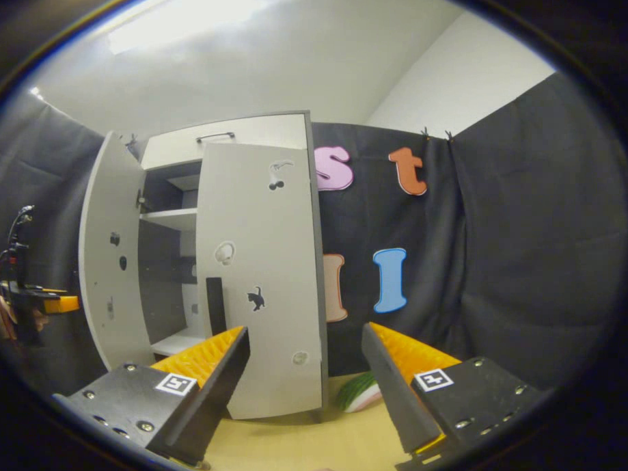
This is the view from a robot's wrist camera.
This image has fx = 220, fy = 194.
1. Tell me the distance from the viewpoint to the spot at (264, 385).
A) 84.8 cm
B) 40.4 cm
B
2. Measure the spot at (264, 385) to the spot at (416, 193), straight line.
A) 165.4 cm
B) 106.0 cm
B
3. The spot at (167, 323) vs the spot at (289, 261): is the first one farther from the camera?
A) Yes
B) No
A
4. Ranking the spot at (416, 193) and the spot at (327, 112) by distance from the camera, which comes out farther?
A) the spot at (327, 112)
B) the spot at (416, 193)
A
